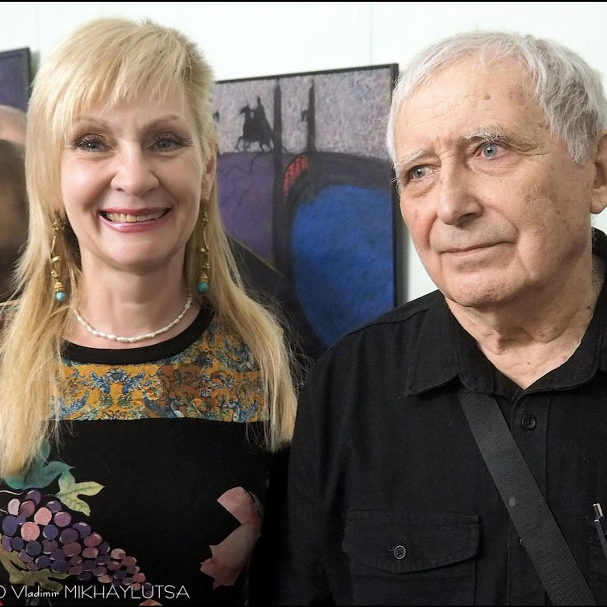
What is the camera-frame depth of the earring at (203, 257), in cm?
84.5
